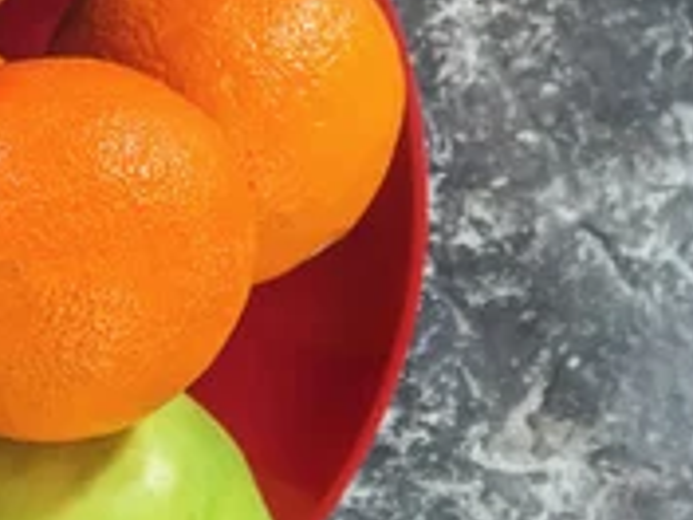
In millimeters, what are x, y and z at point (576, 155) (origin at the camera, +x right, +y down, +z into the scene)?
(87, -39, 811)

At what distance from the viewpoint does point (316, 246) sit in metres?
0.67

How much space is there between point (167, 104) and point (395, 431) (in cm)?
27

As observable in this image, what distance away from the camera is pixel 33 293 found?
0.55 metres

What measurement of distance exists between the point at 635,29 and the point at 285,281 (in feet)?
0.57

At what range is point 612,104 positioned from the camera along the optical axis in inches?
32.0

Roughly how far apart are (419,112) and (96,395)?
0.73 feet

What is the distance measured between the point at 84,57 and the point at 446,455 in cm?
25

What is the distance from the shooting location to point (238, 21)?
0.62m

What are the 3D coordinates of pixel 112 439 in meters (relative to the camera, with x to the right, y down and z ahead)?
(-0.07, 0.05, 0.63)

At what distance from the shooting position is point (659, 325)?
2.67 feet

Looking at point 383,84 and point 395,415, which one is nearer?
point 383,84

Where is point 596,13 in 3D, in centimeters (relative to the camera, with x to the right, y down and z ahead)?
(9, -9, 81)

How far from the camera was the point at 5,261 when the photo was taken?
55 cm

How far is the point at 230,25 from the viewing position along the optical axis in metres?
0.62

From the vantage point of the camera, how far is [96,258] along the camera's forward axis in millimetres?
547

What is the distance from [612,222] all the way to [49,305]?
1.05 feet

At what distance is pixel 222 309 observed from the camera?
0.57 meters

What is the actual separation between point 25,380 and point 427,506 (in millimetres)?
286
